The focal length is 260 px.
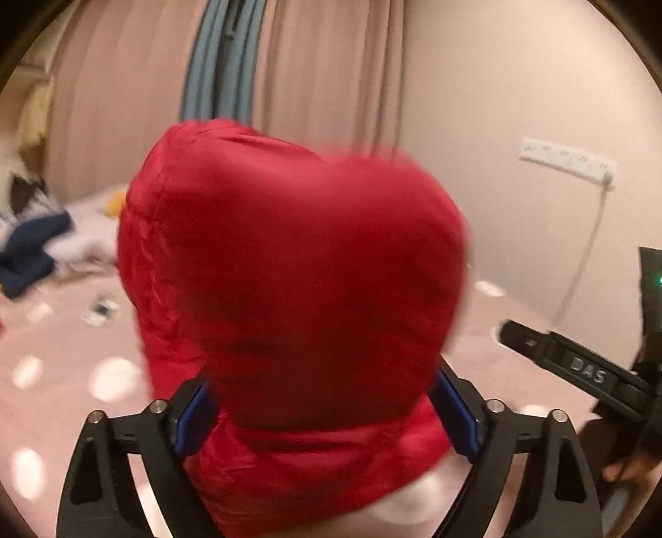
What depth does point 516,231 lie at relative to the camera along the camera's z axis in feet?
2.610

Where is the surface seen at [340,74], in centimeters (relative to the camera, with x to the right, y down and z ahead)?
(5.4, -119.8, 108.9)

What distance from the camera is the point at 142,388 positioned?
21.2cm

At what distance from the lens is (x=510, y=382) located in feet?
0.885

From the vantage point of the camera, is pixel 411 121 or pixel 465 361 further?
pixel 411 121

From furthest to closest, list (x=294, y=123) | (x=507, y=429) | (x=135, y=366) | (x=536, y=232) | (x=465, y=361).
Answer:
(x=294, y=123) > (x=536, y=232) > (x=465, y=361) > (x=135, y=366) > (x=507, y=429)

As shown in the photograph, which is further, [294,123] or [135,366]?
[294,123]

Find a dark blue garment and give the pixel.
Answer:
(29, 253)

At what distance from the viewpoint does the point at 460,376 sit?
0.925 ft

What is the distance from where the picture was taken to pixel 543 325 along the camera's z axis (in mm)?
396

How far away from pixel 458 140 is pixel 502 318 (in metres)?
0.998

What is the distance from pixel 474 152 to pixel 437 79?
0.525 m

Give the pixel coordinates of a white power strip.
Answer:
(567, 162)

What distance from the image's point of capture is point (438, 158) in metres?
1.130

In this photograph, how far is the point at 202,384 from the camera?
0.083m

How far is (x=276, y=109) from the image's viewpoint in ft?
3.582

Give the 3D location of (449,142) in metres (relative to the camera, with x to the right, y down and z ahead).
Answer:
(0.599, -0.715, 1.036)

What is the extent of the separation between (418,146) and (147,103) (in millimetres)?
1542

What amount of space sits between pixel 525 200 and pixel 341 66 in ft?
3.950
